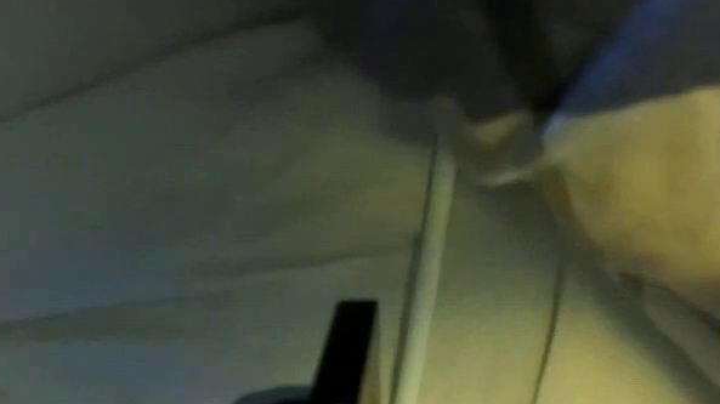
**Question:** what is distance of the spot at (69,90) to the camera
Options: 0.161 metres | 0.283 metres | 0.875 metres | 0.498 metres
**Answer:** 0.283 metres

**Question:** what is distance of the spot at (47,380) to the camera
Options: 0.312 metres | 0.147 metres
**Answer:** 0.312 metres

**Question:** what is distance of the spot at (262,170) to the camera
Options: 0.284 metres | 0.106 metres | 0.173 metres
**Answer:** 0.284 metres

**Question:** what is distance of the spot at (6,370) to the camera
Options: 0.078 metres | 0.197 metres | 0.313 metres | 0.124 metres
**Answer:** 0.313 metres

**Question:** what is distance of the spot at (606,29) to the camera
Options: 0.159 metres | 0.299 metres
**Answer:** 0.159 metres

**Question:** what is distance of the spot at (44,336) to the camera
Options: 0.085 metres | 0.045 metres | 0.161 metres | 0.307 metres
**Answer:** 0.307 metres

